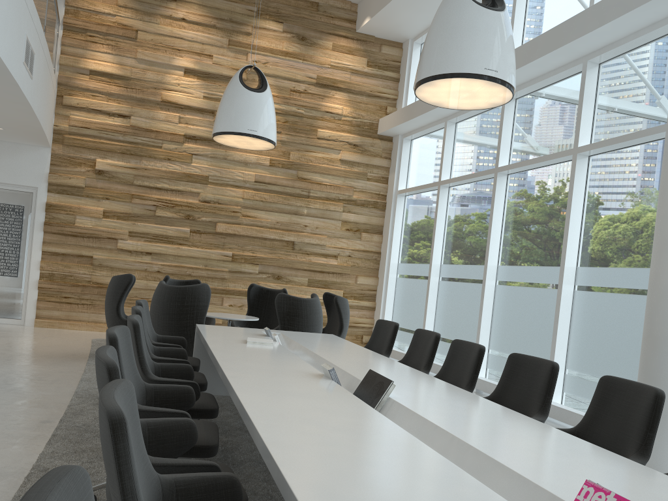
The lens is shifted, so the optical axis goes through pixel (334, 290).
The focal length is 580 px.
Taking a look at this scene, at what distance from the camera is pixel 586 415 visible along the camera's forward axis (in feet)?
10.9

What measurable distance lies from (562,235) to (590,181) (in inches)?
28.4

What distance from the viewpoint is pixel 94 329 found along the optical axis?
10.2 meters

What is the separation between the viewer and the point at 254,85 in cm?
1076

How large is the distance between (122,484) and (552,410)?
5924mm

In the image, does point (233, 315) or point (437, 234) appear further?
point (437, 234)

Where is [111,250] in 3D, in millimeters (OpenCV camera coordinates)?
(-3937, -716, 10255)

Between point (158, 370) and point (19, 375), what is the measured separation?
2.92 m

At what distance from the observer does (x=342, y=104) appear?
11.2m

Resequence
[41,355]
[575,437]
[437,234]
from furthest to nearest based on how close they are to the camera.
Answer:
[437,234] > [41,355] > [575,437]

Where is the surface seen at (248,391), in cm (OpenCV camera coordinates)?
(-43, 51, 293)

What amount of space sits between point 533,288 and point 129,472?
272 inches

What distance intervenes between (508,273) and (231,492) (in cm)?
677

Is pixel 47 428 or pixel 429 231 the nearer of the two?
pixel 47 428

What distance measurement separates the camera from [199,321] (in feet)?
21.3

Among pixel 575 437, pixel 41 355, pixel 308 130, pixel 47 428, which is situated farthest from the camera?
pixel 308 130

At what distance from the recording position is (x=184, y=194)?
10.5m

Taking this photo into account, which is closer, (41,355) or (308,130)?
(41,355)

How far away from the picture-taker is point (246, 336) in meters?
5.34

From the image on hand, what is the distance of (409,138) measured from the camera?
1119 centimetres

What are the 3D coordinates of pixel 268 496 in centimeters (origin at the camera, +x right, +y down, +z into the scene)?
(-40, 124, 349)

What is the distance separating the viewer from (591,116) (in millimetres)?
6845

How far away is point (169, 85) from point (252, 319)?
16.9ft
